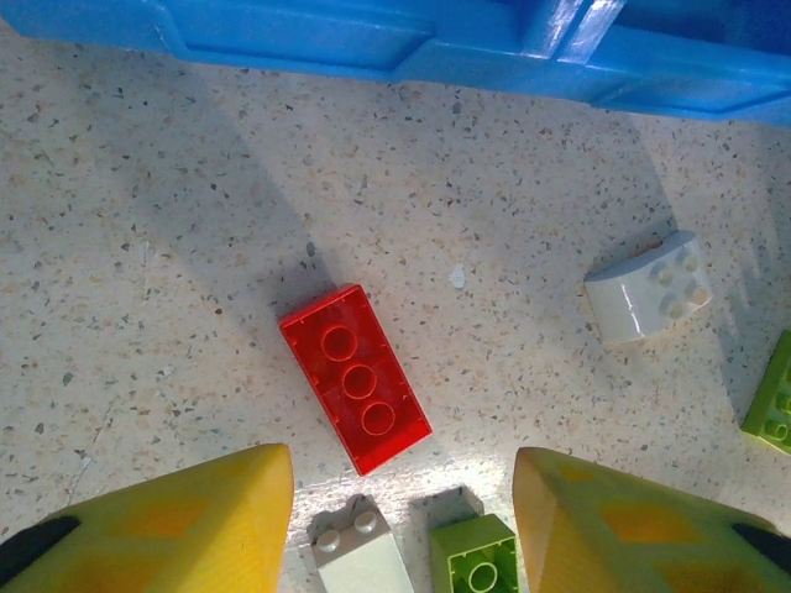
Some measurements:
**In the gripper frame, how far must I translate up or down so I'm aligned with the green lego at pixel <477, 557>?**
down 11.2 centimeters

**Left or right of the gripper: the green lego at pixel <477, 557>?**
right

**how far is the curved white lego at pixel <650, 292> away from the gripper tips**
about 16.8 centimeters

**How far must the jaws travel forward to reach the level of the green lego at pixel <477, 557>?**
about 5.9 centimeters

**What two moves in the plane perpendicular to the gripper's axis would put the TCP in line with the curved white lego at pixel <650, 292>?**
right 11.0 centimeters, down 2.2 centimeters

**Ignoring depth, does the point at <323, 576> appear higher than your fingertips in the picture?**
no

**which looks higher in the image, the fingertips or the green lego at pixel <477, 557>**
the fingertips

